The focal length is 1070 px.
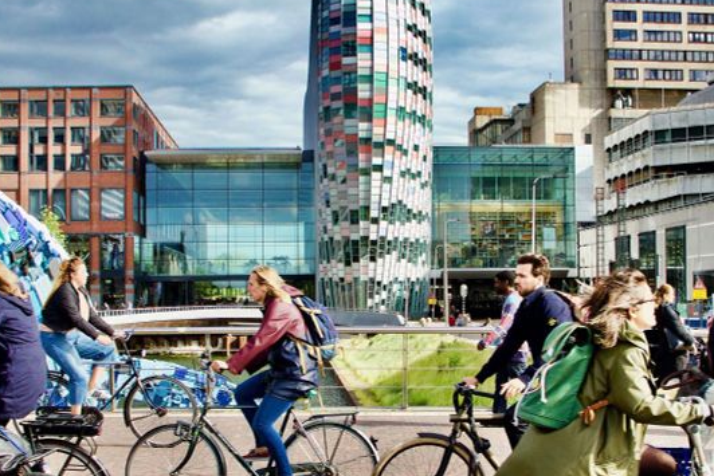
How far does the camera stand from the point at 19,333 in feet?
22.0

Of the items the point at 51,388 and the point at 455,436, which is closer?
the point at 455,436

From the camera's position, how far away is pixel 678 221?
78132 mm

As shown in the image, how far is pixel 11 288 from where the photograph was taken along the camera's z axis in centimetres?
674

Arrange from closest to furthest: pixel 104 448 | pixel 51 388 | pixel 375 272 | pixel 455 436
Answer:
pixel 455 436, pixel 104 448, pixel 51 388, pixel 375 272

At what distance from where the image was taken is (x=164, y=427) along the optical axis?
763cm

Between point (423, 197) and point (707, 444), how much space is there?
2421 inches

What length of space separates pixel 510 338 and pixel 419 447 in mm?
1030

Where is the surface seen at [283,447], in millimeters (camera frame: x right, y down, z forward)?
(-513, 1471, 7514)

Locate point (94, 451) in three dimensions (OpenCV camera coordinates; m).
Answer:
(-2.12, 1.73, 8.70)

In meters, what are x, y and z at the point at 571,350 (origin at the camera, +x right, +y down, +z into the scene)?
(0.89, 0.47, 4.40)

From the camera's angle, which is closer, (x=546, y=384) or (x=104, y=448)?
(x=546, y=384)

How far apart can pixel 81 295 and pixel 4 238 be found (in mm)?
7241

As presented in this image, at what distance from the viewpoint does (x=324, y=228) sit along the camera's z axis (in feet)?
212

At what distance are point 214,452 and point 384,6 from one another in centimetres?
5655

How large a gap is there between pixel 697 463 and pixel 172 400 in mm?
7689

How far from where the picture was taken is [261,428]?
294 inches

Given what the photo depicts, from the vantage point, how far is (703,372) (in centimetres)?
731

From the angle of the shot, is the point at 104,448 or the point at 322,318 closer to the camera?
the point at 322,318

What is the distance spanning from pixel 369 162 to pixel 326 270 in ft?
23.9

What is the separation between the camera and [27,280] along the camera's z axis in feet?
57.1

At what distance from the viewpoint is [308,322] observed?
764cm

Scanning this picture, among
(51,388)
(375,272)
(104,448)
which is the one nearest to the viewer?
(104,448)
